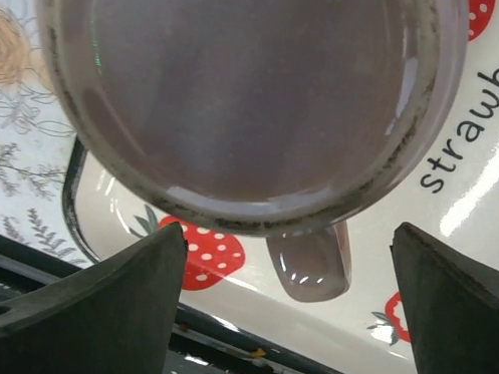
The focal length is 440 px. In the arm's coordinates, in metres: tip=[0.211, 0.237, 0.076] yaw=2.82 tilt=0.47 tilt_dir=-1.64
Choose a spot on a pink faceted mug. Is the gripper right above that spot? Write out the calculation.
Pink faceted mug: pixel (255, 52)
Going straight down, the gripper lands at: (288, 231)
Error right in the image: about 0.002 m
Error up in the image: about 0.067 m
Image right, in the arm's axes = (cos(yaw), sin(yaw)) = (cos(2.82), sin(2.82)) = (-0.949, 0.316)
Image up, in the arm's axes = (-sin(yaw), cos(yaw)) = (-0.316, -0.949)
Move = error right * image right + error up * image up = 0.002 * (-0.949, 0.316) + 0.067 * (-0.316, -0.949) = (-0.023, -0.063) m
Target = tip + move = (0.211, 0.237) + (-0.023, -0.063) = (0.188, 0.174) m
Length of the move = sqrt((-0.023)^2 + (-0.063)^2) = 0.067 m
Lined up (within 0.02 m)? 0.067 >= 0.02, so no
